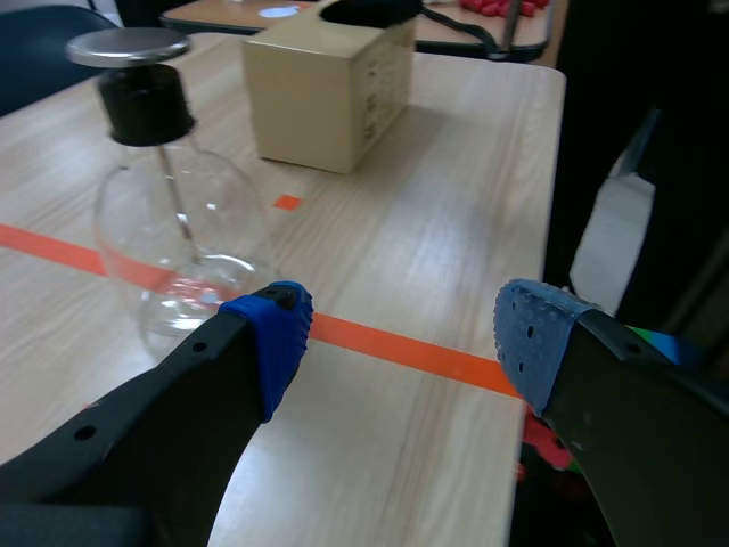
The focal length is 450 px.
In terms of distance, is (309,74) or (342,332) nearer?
(342,332)

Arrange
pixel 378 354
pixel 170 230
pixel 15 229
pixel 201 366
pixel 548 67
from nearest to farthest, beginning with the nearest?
1. pixel 201 366
2. pixel 170 230
3. pixel 378 354
4. pixel 15 229
5. pixel 548 67

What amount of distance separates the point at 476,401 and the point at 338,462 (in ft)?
0.257

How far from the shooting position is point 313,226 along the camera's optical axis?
348mm

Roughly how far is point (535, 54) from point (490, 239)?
0.491m

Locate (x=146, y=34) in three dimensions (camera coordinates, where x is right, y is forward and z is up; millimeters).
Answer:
(-99, 197, 110)

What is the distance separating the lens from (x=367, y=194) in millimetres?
381

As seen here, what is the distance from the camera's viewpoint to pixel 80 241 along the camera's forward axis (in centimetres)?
33.5

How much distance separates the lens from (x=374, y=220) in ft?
1.159

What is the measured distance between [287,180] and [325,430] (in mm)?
243

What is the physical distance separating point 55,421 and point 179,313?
8.1 centimetres

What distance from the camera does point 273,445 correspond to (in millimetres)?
219

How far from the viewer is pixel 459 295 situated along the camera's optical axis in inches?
11.54

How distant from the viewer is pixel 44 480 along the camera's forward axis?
5.9 cm

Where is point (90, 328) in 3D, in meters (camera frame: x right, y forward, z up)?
(-0.171, 0.273, -0.028)

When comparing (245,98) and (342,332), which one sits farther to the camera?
(245,98)

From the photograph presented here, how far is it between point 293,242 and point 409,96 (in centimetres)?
27.8

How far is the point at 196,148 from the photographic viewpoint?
226 millimetres

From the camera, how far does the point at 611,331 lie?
0.316ft

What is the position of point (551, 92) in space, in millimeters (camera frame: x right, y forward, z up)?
(225, 543, 232)

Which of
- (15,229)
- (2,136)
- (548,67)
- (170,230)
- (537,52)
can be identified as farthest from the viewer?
(537,52)

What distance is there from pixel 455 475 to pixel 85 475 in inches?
7.01

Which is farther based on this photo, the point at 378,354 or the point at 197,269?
the point at 378,354
